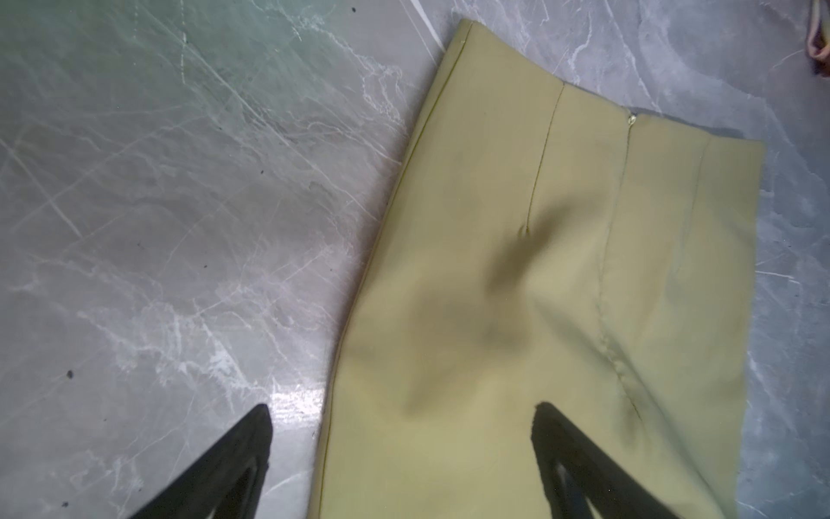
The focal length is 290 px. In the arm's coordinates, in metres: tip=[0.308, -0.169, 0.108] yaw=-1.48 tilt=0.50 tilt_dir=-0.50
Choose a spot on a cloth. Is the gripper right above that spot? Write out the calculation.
Cloth: pixel (560, 276)
Where the gripper would land: (358, 332)
Gap right in the image ≈ 0.135 m
Gap up in the image ≈ 0.030 m
Image right, in the arm's axes = (cos(yaw), sin(yaw)) = (cos(-1.48), sin(-1.48)) = (0.091, -0.996)
Image up, in the arm's axes = (-sin(yaw), cos(yaw)) = (0.996, 0.091)
Move = gap right * image right + gap up * image up = 0.135 * (0.091, -0.996) + 0.030 * (0.996, 0.091) = (0.042, -0.132) m
Target = tip + move = (0.308, -0.169) + (0.042, -0.132) = (0.350, -0.301) m
Length of the move = sqrt(0.042^2 + (-0.132)^2) = 0.139 m
Lined up (within 0.02 m)? 0.139 >= 0.02, so no
